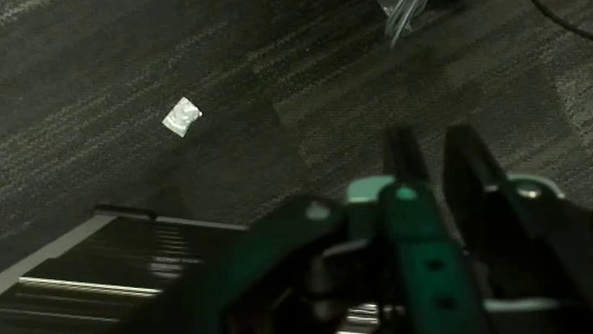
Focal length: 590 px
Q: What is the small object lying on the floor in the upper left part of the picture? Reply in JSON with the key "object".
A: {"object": "crumpled white scrap"}
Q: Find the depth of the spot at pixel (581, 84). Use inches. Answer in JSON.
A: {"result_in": 45.9}
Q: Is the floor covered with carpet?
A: Yes, it is.
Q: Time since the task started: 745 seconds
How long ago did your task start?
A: The task started 745 seconds ago.
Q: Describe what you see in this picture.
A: A dark gripper with green parts is held over a dark patterned carpet where a small crumpled white scrap lies, with a dark, shiny-edged object at the lower left and something clear and shiny at the top.
